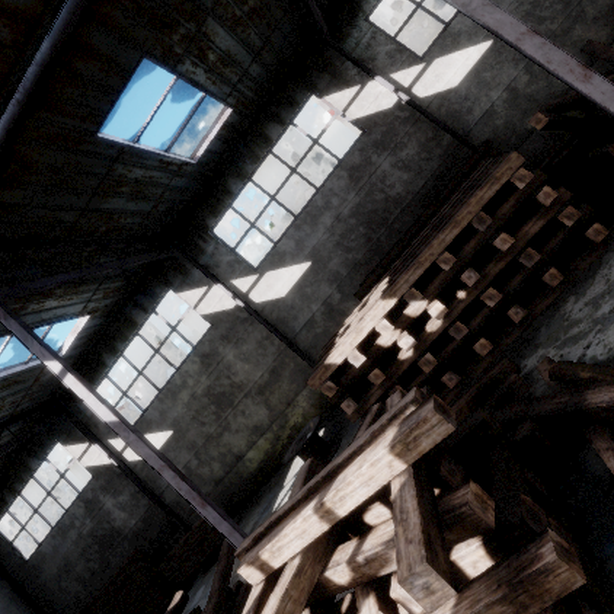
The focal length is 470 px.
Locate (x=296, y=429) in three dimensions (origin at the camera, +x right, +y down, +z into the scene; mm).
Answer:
(-451, 3969, 16189)

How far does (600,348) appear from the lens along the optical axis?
20.0ft

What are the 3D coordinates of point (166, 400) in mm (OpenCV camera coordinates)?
(-5086, 3269, 16802)

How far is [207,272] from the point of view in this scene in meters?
15.2

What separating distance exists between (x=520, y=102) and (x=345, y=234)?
5962 millimetres

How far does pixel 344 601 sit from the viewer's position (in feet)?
16.6

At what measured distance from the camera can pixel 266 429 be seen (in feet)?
53.7

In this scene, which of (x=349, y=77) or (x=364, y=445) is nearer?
(x=364, y=445)

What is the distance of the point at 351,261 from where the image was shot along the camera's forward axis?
1455cm

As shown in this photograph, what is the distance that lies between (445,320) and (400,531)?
537 centimetres

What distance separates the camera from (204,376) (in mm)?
16319

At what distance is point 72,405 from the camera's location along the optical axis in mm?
17572

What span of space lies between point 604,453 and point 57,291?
12207 mm

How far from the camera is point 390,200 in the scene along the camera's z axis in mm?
13924

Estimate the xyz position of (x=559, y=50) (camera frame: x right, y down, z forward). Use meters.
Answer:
(2.98, -3.07, 5.50)

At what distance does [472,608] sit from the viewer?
357 cm

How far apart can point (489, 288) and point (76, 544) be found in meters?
19.1

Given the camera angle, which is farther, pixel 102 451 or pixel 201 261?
pixel 102 451

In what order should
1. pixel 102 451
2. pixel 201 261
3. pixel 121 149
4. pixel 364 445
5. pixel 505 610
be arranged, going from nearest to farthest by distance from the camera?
pixel 505 610 → pixel 364 445 → pixel 121 149 → pixel 201 261 → pixel 102 451

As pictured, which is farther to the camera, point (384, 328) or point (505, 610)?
point (384, 328)

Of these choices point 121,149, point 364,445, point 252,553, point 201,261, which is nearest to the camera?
point 364,445

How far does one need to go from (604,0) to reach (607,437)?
41.5 feet

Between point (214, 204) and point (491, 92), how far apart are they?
877 cm
